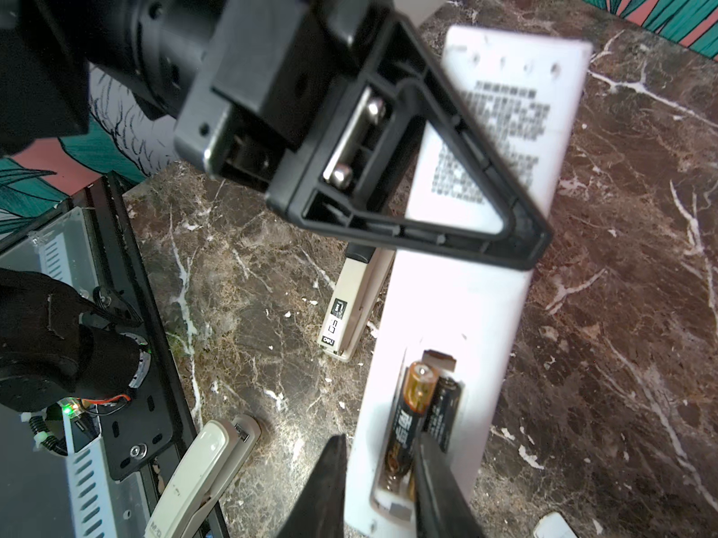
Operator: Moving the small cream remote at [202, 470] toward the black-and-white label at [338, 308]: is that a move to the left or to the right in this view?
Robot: right
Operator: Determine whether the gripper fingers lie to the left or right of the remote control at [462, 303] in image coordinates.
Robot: left
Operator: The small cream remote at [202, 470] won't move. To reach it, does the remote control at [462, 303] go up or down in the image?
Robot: down
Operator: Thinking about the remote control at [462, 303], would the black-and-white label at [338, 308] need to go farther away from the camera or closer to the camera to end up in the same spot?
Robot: closer
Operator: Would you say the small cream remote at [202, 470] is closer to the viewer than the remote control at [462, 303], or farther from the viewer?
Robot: farther
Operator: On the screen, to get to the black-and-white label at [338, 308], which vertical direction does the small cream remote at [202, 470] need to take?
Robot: up
